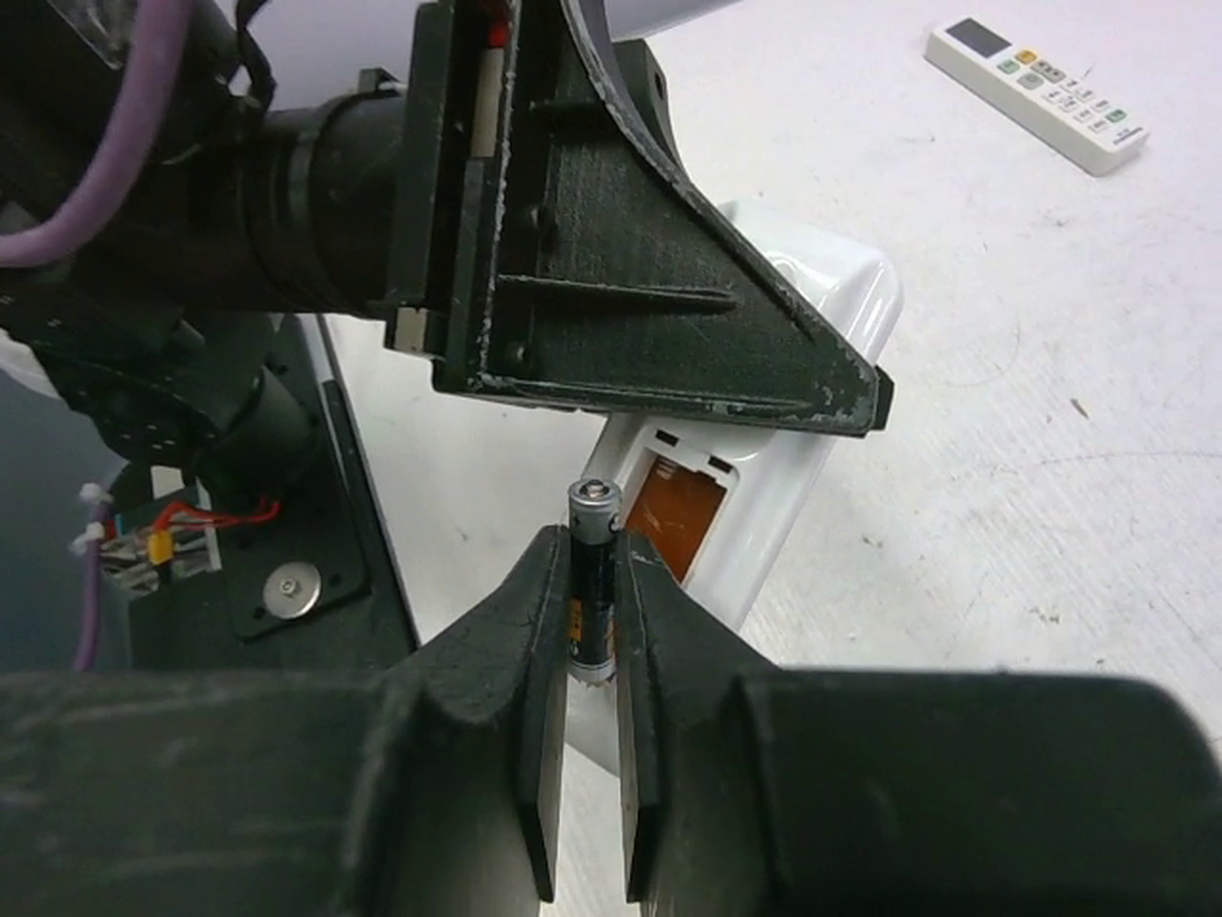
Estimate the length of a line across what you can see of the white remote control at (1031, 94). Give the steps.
Actual size ≈ 4.0 cm
Endpoints: (1015, 119), (1054, 63)
Size in the image = √((1054 - 1015)² + (119 - 63)²) = 68 px
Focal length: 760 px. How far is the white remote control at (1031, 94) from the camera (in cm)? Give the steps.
Distance = focal length · actual size / size in the image = 760 · 4.0 / 68 = 44.7 cm
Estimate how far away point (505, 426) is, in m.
0.408
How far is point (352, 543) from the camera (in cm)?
37.5
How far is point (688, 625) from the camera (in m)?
0.095
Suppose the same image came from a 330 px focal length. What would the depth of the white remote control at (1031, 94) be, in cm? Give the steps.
Distance = focal length · actual size / size in the image = 330 · 4.0 / 68 = 19.4 cm
